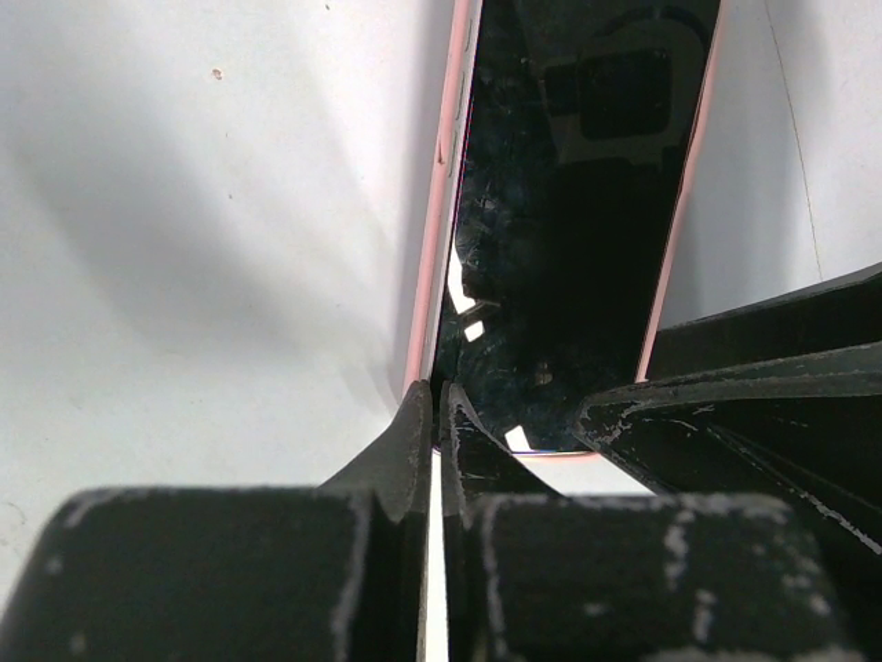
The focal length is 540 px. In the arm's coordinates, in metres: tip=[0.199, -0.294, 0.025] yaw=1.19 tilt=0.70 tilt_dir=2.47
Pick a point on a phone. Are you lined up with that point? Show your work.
Phone: at (556, 213)
Where the gripper would land, going straight down: (428, 380)
Error right in the picture ≈ 0.034 m
Error up in the picture ≈ 0.048 m
Picture right, in the arm's axes = (cos(yaw), sin(yaw)) = (cos(1.19), sin(1.19)) = (0.372, 0.928)
Picture up, in the arm's axes = (-sin(yaw), cos(yaw)) = (-0.928, 0.372)
Move = error right · picture right + error up · picture up = 0.034 · (0.372, 0.928) + 0.048 · (-0.928, 0.372) = (-0.032, 0.049) m
New position = tip + move = (0.199, -0.294) + (-0.032, 0.049) = (0.167, -0.245) m
Length of the move = √((-0.032)² + 0.049²) = 0.059 m
Lined up (within 0.02 m)? 0.059 ≥ 0.02, so no
